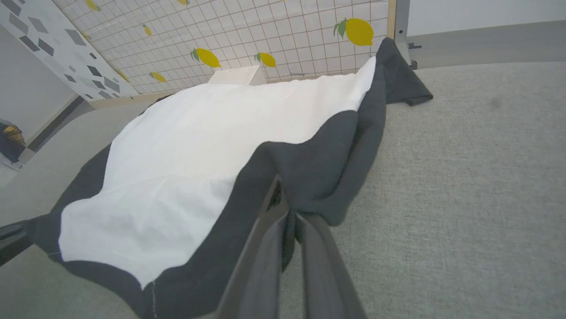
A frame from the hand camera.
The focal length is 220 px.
Q1. In terms of distance to the camera, which is greater: the point at [390, 15] or the point at [153, 216]?
A1. Probably the point at [390, 15].

Q2. How far does the camera sit from the point at [117, 165]?
A2. Looks like 10 inches.

Q3. So how far away from us is the point at [342, 70] in this picture?
A3. 31 inches from the camera.

Q4. For my depth test, please say which of the point at [418, 145] and the point at [362, 16] is the farther object.
A4. I think the point at [362, 16].

Q5. Along the viewing direction, how far away is the point at [430, 173]?
A5. Close to 7 inches.

Q6. Q: distance between the point at [117, 165] and the point at [153, 216]?
A6. Looks like 5 inches.

